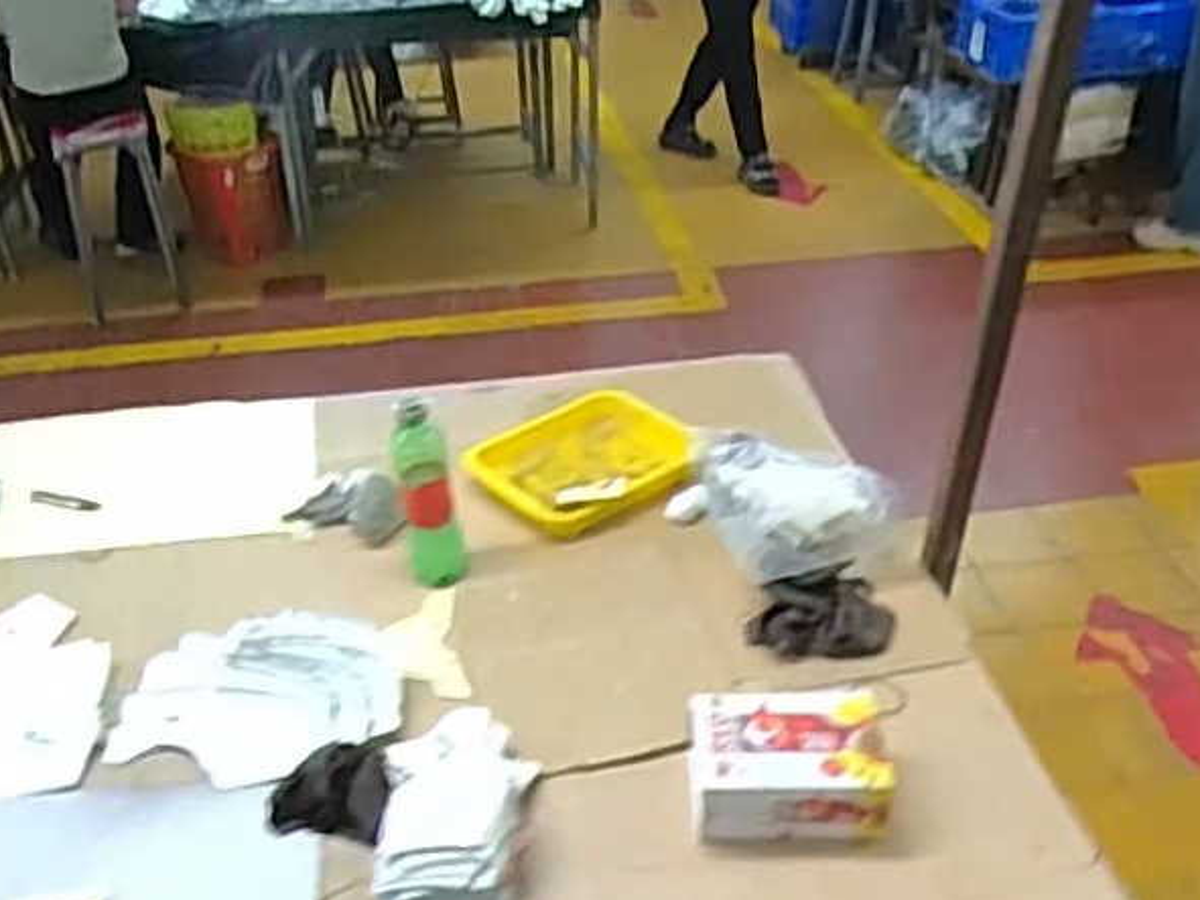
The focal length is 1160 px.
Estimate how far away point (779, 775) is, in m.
0.945
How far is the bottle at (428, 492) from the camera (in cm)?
118.7
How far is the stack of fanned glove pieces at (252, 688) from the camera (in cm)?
106.4
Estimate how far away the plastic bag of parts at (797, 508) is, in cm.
124.8
